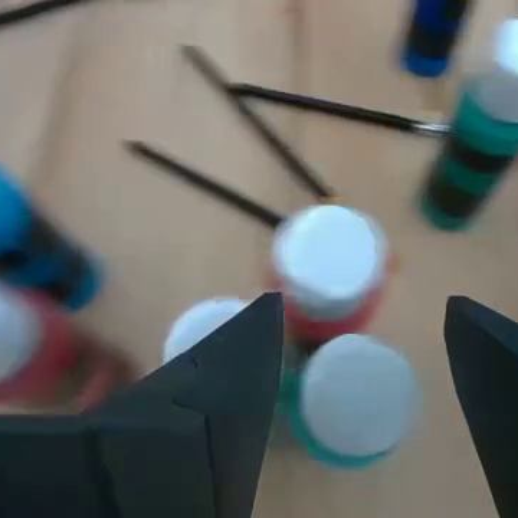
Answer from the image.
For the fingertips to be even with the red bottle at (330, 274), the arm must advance 1.2 cm.
